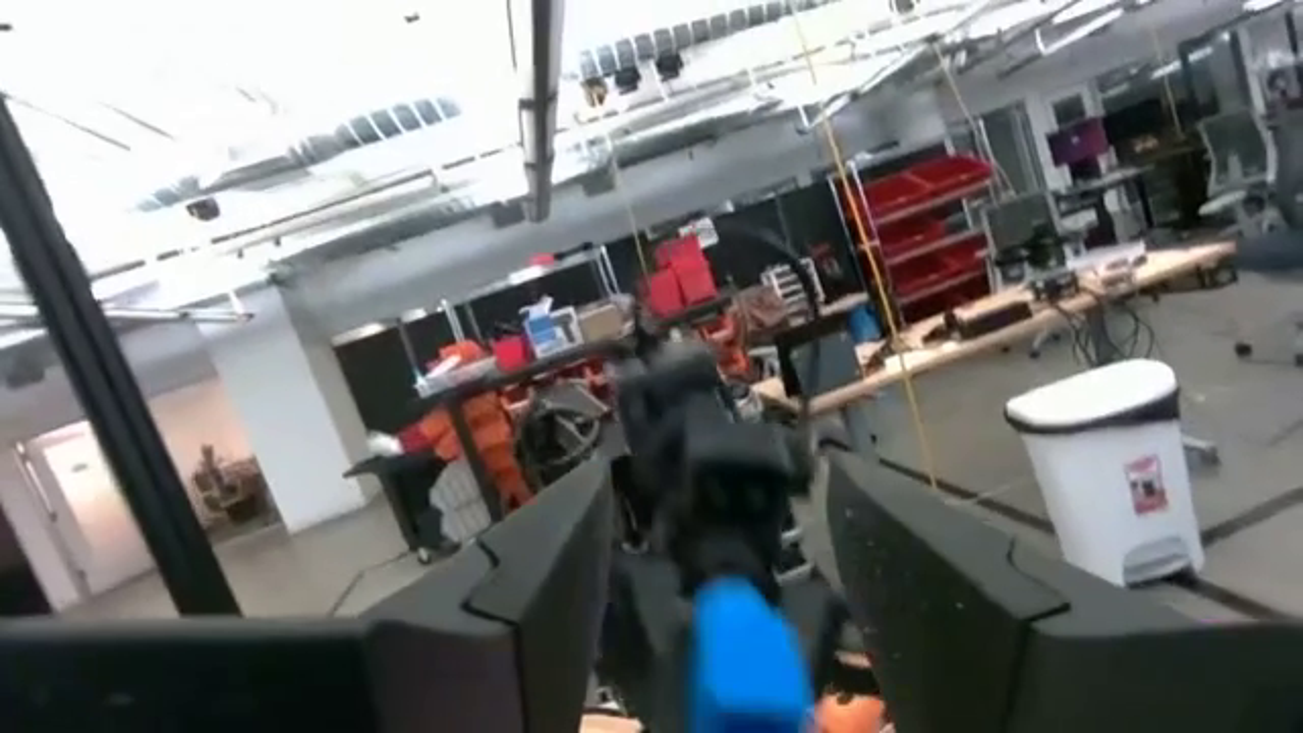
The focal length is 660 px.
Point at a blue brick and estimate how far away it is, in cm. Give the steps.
Position in the image: (738, 652)
Edge pixels: (687, 655), (801, 655)
Apparent size = 801 − 687 = 114 px
Physical size ≈ 3.8 cm
Distance from the camera = focal length × physical size / apparent size = 660 × 3.8 / 114 = 22.0 cm
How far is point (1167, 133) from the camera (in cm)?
471.6
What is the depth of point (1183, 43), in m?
4.745
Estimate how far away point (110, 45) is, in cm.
272.4
